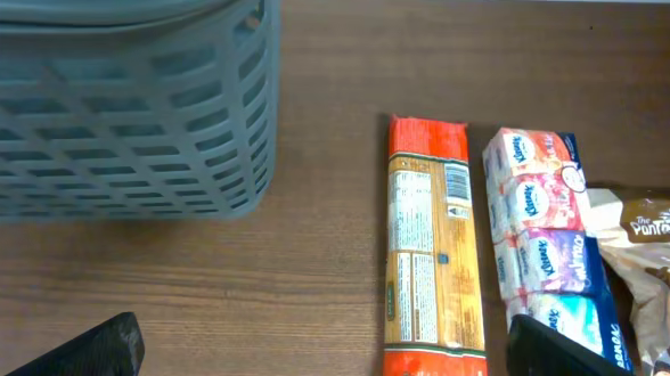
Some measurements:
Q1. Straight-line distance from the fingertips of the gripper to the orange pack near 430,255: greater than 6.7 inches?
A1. yes

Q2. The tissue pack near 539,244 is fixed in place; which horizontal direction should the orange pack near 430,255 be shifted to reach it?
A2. right

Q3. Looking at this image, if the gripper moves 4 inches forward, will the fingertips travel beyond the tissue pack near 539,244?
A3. no

